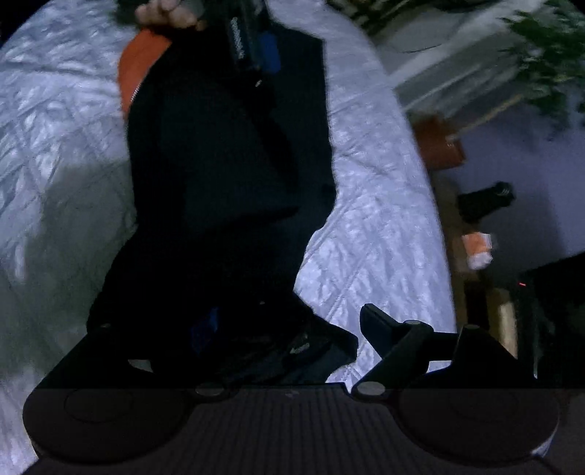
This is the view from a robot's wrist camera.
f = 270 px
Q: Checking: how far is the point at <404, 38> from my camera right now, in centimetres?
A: 86.5 centimetres
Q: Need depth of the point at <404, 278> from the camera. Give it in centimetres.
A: 32.3 centimetres
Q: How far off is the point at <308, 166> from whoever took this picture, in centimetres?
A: 26.5 centimetres
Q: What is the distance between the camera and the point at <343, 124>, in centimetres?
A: 34.7 centimetres
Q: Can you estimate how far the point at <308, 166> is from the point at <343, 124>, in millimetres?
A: 134 millimetres
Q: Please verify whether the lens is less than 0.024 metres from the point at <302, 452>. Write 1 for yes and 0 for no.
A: 0
